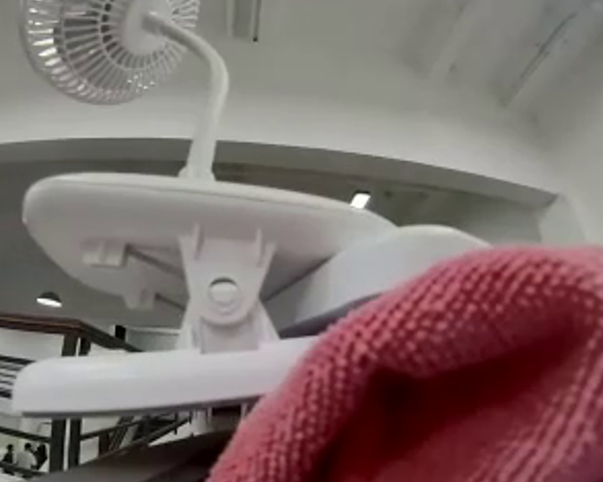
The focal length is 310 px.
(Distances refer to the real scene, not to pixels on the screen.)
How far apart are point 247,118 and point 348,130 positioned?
0.67 m

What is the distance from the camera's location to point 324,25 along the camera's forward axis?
2.38 m

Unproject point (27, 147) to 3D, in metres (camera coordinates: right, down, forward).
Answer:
(-1.817, -0.682, 1.617)

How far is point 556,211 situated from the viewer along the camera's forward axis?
7.591 feet

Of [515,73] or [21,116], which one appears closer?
[21,116]

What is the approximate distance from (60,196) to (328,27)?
2.96 meters

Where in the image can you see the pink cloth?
(453, 412)

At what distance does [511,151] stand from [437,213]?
207.6 centimetres

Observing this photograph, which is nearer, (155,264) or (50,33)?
(155,264)

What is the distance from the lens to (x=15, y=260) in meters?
4.79

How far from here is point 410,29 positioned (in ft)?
7.84

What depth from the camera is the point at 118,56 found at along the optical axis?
182 mm

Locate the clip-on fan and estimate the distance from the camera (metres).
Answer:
[108,9], 0.152 metres

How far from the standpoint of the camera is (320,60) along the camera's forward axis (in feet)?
7.86

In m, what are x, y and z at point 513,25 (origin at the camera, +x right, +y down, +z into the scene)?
(1.807, -1.846, 2.105)

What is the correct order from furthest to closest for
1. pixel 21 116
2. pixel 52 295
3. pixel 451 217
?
1. pixel 52 295
2. pixel 451 217
3. pixel 21 116

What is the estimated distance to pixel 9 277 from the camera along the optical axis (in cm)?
478.2

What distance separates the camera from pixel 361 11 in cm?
227.3

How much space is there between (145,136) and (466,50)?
2707 mm
